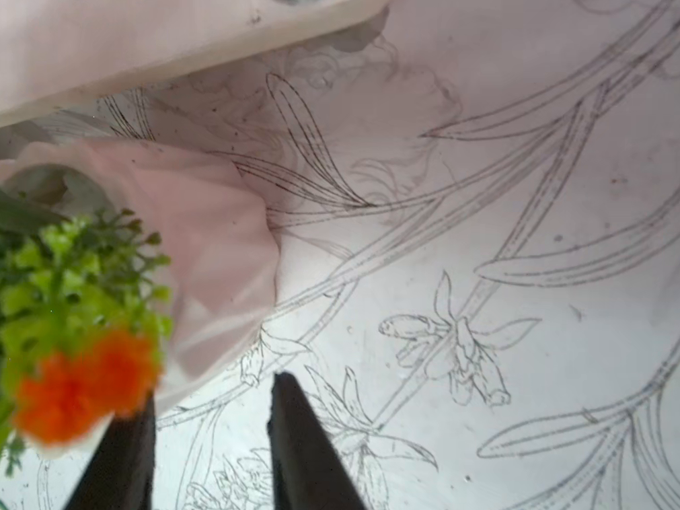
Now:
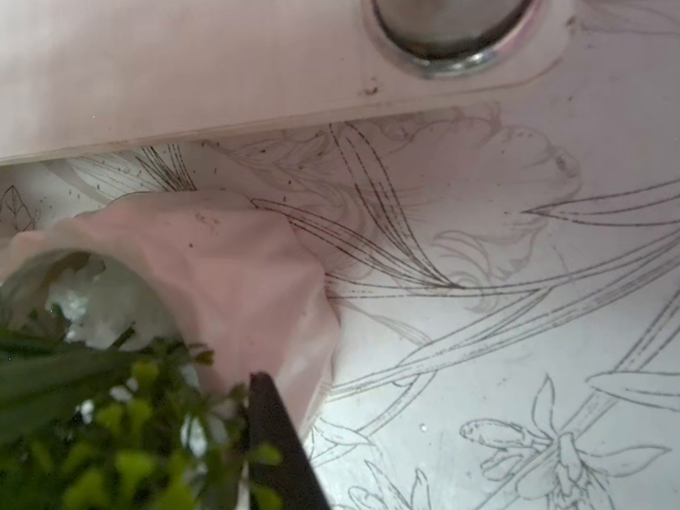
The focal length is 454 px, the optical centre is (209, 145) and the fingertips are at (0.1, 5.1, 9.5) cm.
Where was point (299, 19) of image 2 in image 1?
out of view
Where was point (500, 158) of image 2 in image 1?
[399, 93]
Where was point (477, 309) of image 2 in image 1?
[388, 223]
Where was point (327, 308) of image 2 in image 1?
[269, 236]
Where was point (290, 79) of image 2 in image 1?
[200, 20]
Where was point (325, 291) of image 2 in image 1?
[267, 222]
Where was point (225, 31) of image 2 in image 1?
out of view
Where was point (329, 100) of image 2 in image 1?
[227, 31]
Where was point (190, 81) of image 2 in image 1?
[130, 31]
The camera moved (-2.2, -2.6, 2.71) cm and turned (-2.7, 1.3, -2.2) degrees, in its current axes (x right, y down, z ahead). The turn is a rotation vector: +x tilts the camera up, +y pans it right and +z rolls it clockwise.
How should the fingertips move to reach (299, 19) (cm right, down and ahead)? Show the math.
Match in image 1: out of view, so can't triangulate
Estimated depth ≈ 10.1 cm
Right of the camera ≈ 2.0 cm
Down from the camera ≈ -2.6 cm
Offset = (right, down, depth) - fingertips = (2.0, -2.6, 10.1) - (0.1, 5.1, 9.5) = (1.9, -7.7, 0.6) cm
Between the fingers? no
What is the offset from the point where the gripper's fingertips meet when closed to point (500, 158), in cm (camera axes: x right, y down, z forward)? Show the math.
Match in image 1: (399, 93)
Lens distortion: small
Without the rotation = (399, 93) rotated by (2.7, -1.3, 2.2) degrees = (390, 79)
Disparity in x = 390 - 500 = -110 px
Pixels from centre = 390 - 209 = 181 px
Depth = (focal length × move right - pixels from centre × move ahead) / disparity = (454 × (-2.2) - 181 × 2.71) / (-110) = (-998.8 - 490.51) / (-110) = -1489.31 / (-110) = 13.5 cm
Right of the camera = (x - centre x) × depth / focal length = (500 - 209) × 13.5 / 454 = 8.7 cm
Down from the camera = (y - centre y) × depth / focal length = (158 - 145) × 13.5 / 454 = 0.4 cm
Offset = (right, down, depth) - fingertips = (8.7, 0.4, 13.5) - (0.1, 5.1, 9.5) = (8.6, -4.7, 4.0) cm
Between the fingers? no
